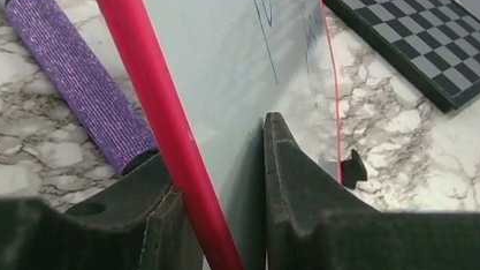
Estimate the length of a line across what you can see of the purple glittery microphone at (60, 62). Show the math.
Real span ≈ 3.7 cm
Edge pixels: (46, 73), (87, 44)
Apparent span = √((87 - 46)² + (73 - 44)²) = 50 px
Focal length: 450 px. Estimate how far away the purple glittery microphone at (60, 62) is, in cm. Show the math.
Depth = focal length × real span / apparent span = 450 × 3.7 / 50 = 33.3 cm
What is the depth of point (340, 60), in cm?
57.0
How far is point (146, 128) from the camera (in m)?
0.336
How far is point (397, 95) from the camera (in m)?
0.562
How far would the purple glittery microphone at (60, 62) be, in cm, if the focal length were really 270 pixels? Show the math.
Depth = focal length × real span / apparent span = 270 × 3.7 / 50 = 20.0 cm
